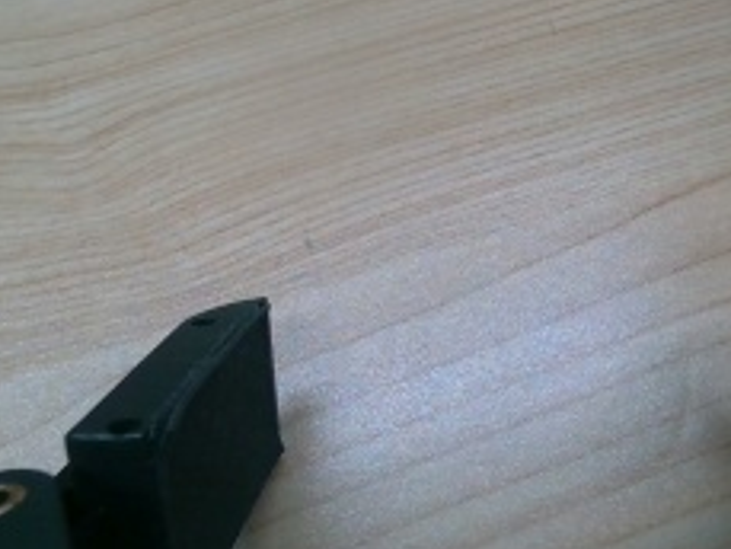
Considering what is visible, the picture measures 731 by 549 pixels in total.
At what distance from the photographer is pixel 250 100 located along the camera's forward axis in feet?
0.47

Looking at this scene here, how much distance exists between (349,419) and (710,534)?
0.06m

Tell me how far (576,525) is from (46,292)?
0.10m

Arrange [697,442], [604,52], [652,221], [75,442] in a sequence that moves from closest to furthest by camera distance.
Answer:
[75,442]
[697,442]
[652,221]
[604,52]

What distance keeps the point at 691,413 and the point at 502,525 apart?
3.5 centimetres

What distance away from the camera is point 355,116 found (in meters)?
0.14

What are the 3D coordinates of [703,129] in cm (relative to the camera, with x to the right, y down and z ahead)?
(6.7, -2.9, 13.1)

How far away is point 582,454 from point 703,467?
0.02 meters

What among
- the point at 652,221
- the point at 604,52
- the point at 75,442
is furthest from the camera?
the point at 604,52

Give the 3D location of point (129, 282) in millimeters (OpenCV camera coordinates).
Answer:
(-40, 2, 125)

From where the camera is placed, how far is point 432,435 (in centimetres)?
10.5

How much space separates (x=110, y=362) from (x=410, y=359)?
49 mm

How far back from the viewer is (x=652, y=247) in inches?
4.65

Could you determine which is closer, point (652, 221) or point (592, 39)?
point (652, 221)

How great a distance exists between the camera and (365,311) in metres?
0.12

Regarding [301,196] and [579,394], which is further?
[301,196]

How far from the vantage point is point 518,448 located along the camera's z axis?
10.2 centimetres

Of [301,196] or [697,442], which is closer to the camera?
[697,442]

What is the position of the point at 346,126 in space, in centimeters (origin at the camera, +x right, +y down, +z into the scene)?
(-0.3, -2.9, 13.9)

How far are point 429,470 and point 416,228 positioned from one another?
0.145 feet

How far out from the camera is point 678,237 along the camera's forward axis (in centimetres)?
11.9

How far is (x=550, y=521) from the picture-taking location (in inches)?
3.78

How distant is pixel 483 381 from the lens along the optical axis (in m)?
0.11
